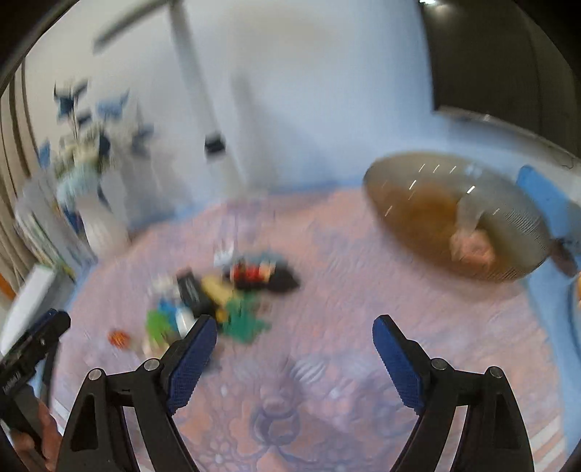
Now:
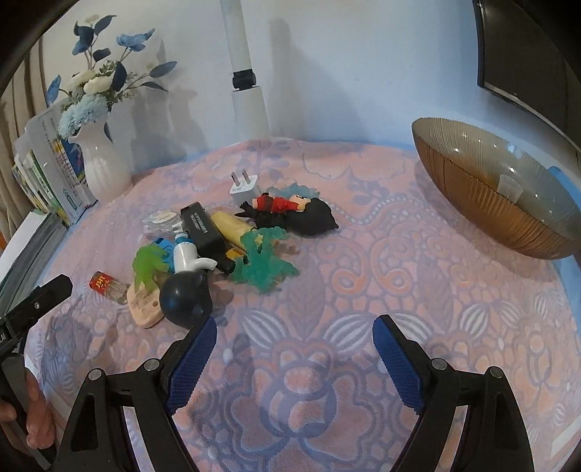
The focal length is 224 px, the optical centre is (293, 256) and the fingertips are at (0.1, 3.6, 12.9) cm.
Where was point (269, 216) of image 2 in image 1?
[245, 282]
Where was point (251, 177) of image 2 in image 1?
[229, 246]
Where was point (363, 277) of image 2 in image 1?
[321, 324]
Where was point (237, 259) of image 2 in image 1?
[224, 319]
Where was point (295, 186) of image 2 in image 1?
[265, 253]
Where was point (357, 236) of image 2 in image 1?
[318, 289]
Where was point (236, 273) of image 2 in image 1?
[224, 330]
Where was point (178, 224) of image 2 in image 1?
[177, 293]
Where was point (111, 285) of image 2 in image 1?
[128, 341]
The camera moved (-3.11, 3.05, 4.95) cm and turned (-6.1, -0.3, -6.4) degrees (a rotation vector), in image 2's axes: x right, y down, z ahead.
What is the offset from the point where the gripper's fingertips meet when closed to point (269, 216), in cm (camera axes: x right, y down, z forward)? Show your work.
Same point in image 1: (245, 282)
Lens distortion: small
With the camera's turn undone = (245, 282) rotated by (6.1, 0.3, 6.4) degrees = (245, 253)
Disparity in y = 253 - 216 = 37 px
Pixels from centre = 253 - 256 = -3 px
Depth = (focal length * move down - pixels from centre * move ahead) / disparity = (224 * 3.05 - (-3) * 4.95) / 37 = (683.2 - (-14.85)) / 37 = 698.05 / 37 = 18.9 cm
Right of the camera = (x - centre x) * depth / focal length = (269 - 293) * 18.9 / 224 = -2.0 cm
Down from the camera = (y - centre y) * depth / focal length = (216 - 256) * 18.9 / 224 = -3.4 cm
From the fingertips = (right, down, depth) - fingertips = (-2.0, -3.4, 18.9) - (0.1, 3.6, 12.9) = (-2.1, -7.0, 6.0) cm
Is that point where the fingertips would close? no
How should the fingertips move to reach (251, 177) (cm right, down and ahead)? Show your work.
Same point in image 1: (229, 246)
Lens distortion: too large to triangulate
Estimated depth ≈ 21.9 cm
Right of the camera ≈ -4.3 cm
Down from the camera ≈ -8.2 cm
From the fingertips = (right, down, depth) - fingertips = (-4.3, -8.2, 21.9) - (0.1, 3.6, 12.9) = (-4.4, -11.8, 9.0) cm
Is that point where the fingertips would close? no
